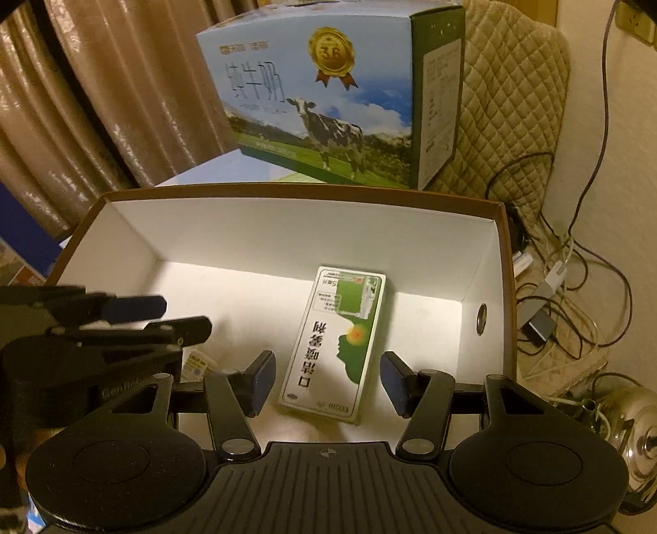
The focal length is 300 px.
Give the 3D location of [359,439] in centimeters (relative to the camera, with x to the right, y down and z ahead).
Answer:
(2.4, 11.5, 20.7)

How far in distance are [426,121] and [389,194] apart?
117 mm

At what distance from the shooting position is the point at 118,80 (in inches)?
32.52

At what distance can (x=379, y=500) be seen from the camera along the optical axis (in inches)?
1.68

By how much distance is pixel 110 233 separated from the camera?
257 millimetres

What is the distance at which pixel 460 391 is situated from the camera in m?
0.084

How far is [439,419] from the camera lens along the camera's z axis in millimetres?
67

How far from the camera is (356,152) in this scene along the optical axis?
0.280 m

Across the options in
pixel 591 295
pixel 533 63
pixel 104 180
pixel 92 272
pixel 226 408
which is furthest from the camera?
pixel 104 180

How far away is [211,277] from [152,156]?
49.05 inches

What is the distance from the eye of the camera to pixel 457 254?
7.67 inches

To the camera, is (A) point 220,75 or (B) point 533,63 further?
(B) point 533,63

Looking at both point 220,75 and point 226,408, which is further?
point 220,75

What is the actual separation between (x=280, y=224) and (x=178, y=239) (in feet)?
0.419

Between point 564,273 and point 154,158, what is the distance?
1.547m

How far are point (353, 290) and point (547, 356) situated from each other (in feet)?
1.664

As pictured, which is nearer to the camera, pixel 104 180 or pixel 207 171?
pixel 207 171

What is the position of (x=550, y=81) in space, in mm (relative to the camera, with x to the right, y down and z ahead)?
(410, -375, 359)

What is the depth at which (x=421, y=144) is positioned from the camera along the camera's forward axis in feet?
0.802

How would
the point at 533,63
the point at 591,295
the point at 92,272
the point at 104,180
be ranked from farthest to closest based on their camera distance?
the point at 104,180, the point at 591,295, the point at 533,63, the point at 92,272

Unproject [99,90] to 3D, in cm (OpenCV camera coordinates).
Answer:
(-92.8, -78.5, 79.3)

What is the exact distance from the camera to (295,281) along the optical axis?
0.942ft

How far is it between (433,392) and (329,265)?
0.181 metres
